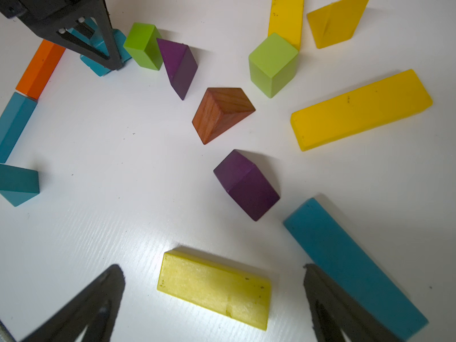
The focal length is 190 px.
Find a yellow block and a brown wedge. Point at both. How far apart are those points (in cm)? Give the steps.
Yellow block: pixel (215, 289), depth ~ 14.8 cm
Brown wedge: pixel (220, 114), depth ~ 16.1 cm
Gap in the image plane ~ 13.0 cm
Depth gap = 16.1 - 14.8 = 1.3 cm
Distance = sqrt(gap in the image plane**2 + depth gap**2) = sqrt(13.0**2 + 1.3**2) = 13.1 cm
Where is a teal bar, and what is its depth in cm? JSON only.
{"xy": [352, 266], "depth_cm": 13.1}
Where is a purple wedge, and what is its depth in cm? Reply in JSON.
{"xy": [246, 183], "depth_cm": 14.8}
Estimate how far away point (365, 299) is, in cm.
12.6
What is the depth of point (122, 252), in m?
0.19
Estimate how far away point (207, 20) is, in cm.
22.4
